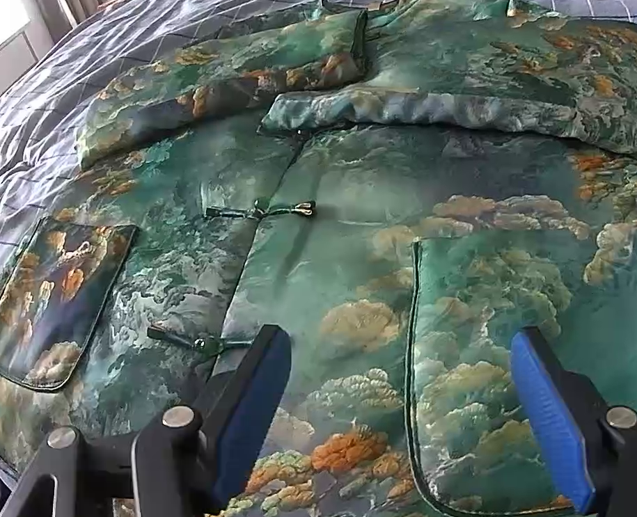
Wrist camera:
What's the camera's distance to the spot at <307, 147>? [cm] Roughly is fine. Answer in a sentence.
From the viewpoint of this photo, the spot at <307, 147> is 31 cm away.
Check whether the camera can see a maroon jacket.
no
